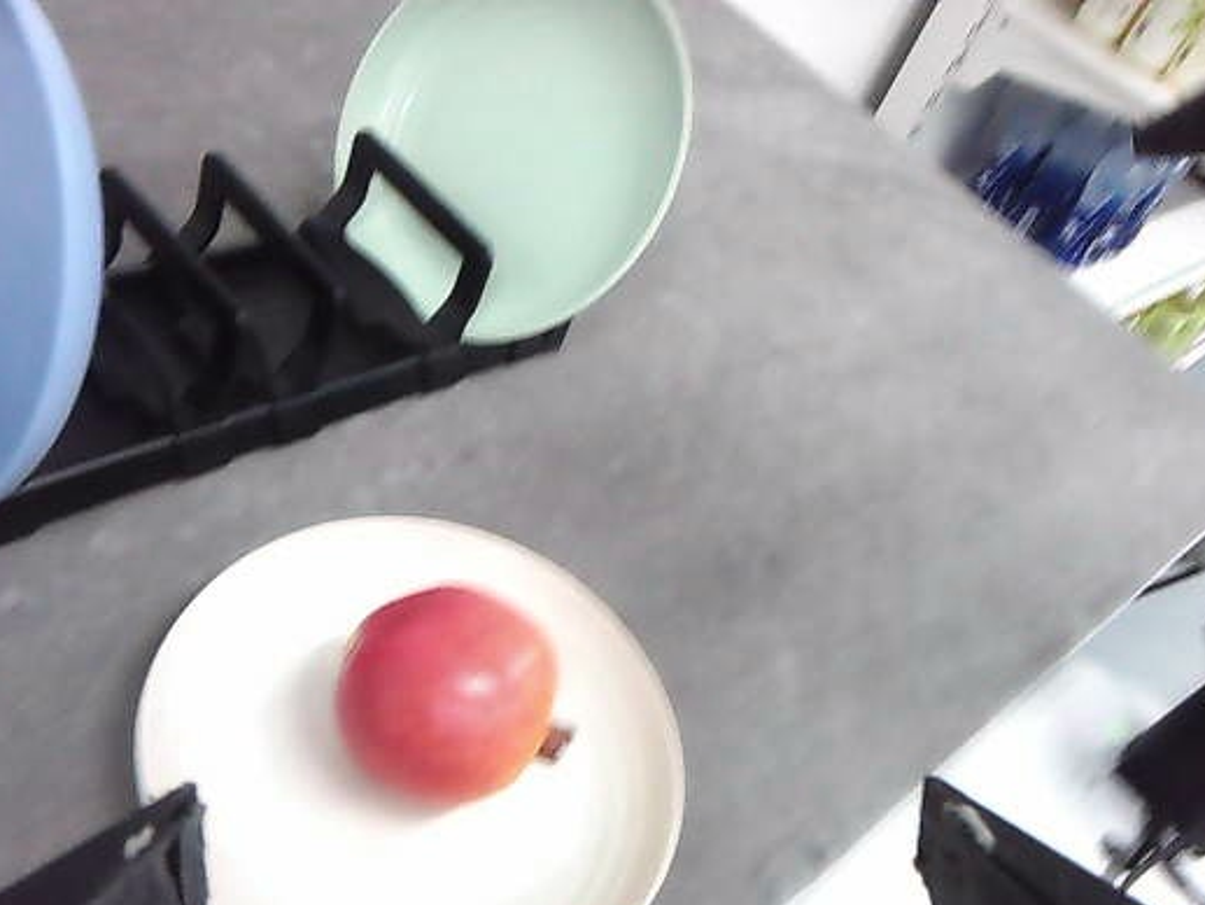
the pale green plate or the pomegranate farther away ... The pale green plate.
gripper opening for the pomegranate ... 3.3 in.
the pomegranate located at (448, 670) / the pale green plate located at (537, 110) distance ... 13.3 in.
